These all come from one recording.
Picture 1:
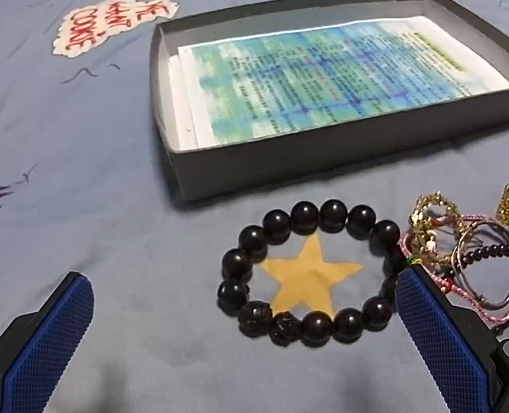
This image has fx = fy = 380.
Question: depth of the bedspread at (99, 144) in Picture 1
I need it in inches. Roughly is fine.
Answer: 10 inches.

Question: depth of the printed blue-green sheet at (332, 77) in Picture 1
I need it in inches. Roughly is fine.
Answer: 11 inches.

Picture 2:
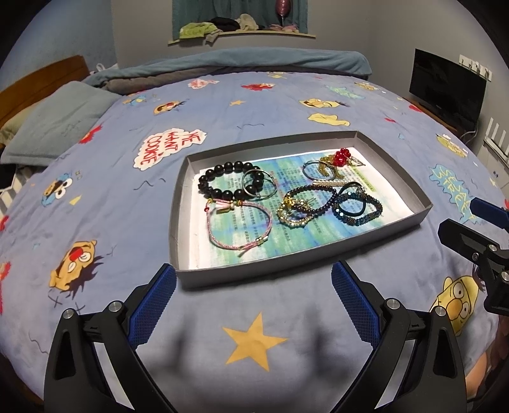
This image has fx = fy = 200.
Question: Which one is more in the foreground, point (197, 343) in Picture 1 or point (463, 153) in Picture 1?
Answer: Point (197, 343) in Picture 1.

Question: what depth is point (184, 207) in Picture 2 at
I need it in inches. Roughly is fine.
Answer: 9 inches.

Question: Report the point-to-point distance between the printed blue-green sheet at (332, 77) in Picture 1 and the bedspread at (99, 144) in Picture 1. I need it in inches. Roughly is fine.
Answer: 7 inches.

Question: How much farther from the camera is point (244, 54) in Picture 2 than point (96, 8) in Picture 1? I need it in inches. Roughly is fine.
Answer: 18 inches.

